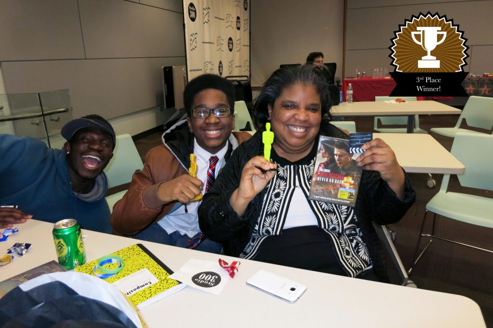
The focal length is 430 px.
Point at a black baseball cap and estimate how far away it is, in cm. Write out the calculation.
Location: (85, 124)
Edges: (63, 126), (114, 131)
Span in the image = √((114 - 63)² + (131 - 126)²) = 51 px
Real span ≈ 16.8 cm
Distance = focal length × real span / span in the image = 430 × 16.8 / 51 = 141.6 cm
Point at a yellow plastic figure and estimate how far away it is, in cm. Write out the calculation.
Location: (193, 173)
Edges: (191, 154), (198, 200)
Span in the image = √((198 - 191)² + (200 - 154)²) = 47 px
Real span ≈ 14.2 cm
Distance = focal length × real span / span in the image = 430 × 14.2 / 47 = 129.9 cm
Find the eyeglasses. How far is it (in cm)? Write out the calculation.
Location: (208, 110)
Edges: (191, 113), (230, 111)
Span in the image = √((230 - 191)² + (113 - 111)²) = 39 px
Real span ≈ 12.9 cm
Distance = focal length × real span / span in the image = 430 × 12.9 / 39 = 142.2 cm
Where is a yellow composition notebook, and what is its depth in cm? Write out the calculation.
Location: (139, 276)
Edges: (77, 266), (180, 289)
Span in the image = √((180 - 77)² + (289 - 266)²) = 106 px
Real span ≈ 24.4 cm
Distance = focal length × real span / span in the image = 430 × 24.4 / 106 = 99.0 cm
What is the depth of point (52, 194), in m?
1.392
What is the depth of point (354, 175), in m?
1.176
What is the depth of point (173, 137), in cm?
145.0
